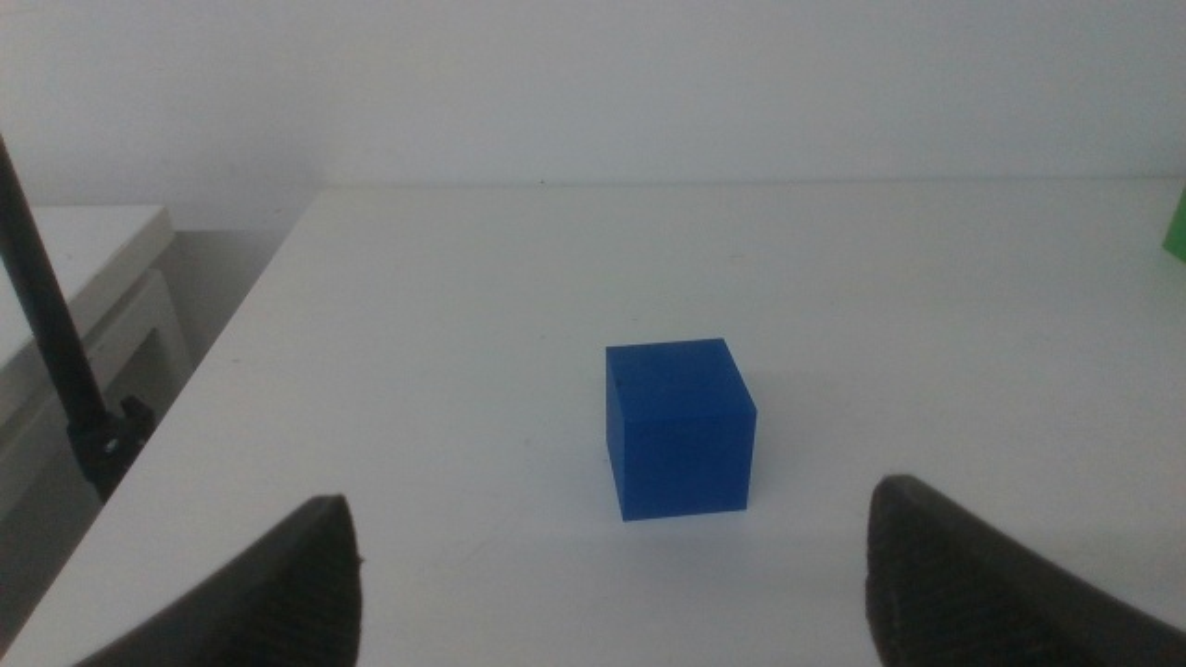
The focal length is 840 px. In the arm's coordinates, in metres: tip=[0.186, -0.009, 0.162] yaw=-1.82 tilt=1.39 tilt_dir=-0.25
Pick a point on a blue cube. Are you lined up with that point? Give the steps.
Blue cube: at (677, 427)
Where the gripper would land if it went straight down: below the picture
Error right in the picture ≈ 0.029 m
Error up in the picture ≈ 0.159 m
Picture right, in the arm's axes = (cos(yaw), sin(yaw)) = (cos(-1.82), sin(-1.82)) = (-0.247, -0.969)
Picture up, in the arm's axes = (-sin(yaw), cos(yaw)) = (0.969, -0.247)
Move = error right × picture right + error up × picture up = 0.029 × (-0.247, -0.969) + 0.159 × (0.969, -0.247) = (0.147, -0.067) m
New position = tip + move = (0.186, -0.009) + (0.147, -0.067) = (0.333, -0.076) m
Length of the move = √(0.147² + (-0.067)²) = 0.162 m
Lined up (within 0.02 m)? 0.162 ≥ 0.02, so no
